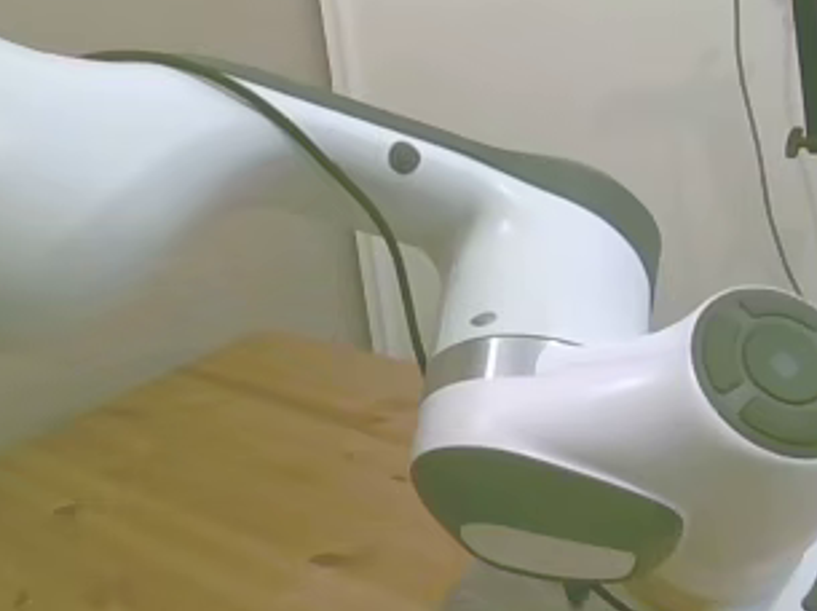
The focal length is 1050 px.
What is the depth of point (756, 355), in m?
0.379
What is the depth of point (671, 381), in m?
0.382
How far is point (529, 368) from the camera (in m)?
0.413
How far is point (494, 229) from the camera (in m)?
0.464
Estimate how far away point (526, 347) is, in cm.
42.0
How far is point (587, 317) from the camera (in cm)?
43.2
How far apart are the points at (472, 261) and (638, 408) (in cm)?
10.8
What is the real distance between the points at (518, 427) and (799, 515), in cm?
10.8
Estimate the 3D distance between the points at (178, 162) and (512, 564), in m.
0.214
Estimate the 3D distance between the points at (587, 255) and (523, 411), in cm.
8.1
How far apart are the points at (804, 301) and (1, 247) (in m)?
0.287
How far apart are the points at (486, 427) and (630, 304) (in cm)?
9.1
